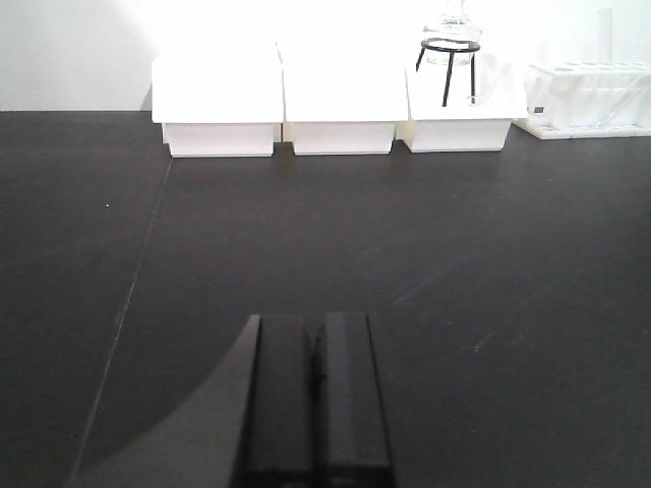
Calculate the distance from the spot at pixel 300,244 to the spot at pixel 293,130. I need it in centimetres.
21.8
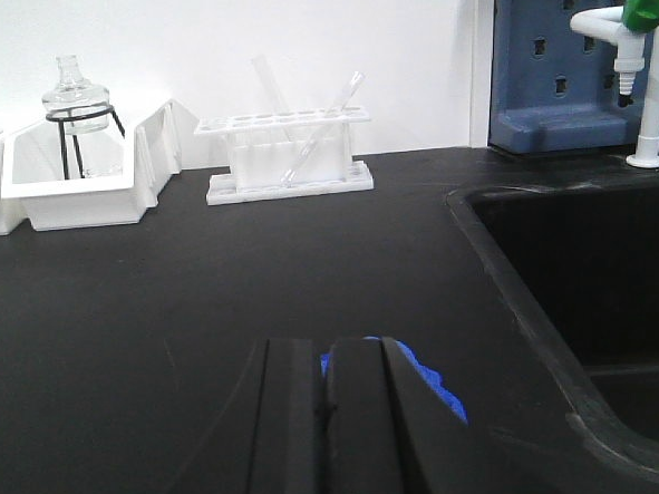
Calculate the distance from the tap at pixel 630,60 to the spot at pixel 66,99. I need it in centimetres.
59.2
